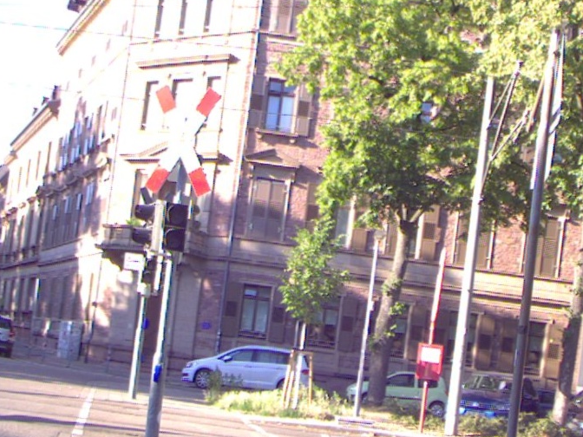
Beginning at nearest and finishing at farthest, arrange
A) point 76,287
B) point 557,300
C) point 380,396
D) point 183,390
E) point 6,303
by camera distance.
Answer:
point 380,396 < point 183,390 < point 557,300 < point 76,287 < point 6,303

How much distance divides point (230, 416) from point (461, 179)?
897 centimetres

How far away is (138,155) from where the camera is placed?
35.7 m

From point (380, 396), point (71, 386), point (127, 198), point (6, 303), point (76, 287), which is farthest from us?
point (6, 303)

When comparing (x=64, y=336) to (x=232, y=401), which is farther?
(x=64, y=336)

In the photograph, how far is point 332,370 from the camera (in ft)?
106

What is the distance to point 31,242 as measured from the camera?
52394 mm

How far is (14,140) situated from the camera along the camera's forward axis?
60.0 m

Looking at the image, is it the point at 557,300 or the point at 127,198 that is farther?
the point at 127,198

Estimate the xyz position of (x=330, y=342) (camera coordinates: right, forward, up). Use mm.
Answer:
(1494, 32594, -4620)

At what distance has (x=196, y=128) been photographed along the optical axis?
1020cm

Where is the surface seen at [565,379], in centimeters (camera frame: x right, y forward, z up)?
(632, 1937, -356)

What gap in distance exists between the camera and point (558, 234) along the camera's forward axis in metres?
33.3

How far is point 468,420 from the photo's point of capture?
64.1 feet

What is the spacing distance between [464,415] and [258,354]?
9918 millimetres

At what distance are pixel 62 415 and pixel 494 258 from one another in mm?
23072

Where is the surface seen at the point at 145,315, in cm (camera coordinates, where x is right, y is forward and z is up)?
(-597, 3482, -384)

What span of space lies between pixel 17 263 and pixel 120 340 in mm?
23675

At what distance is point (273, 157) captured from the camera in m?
33.3

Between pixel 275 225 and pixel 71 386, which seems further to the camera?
pixel 275 225

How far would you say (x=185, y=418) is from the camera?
50.9 ft

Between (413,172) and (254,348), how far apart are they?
9125 millimetres

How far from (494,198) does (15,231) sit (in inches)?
1642
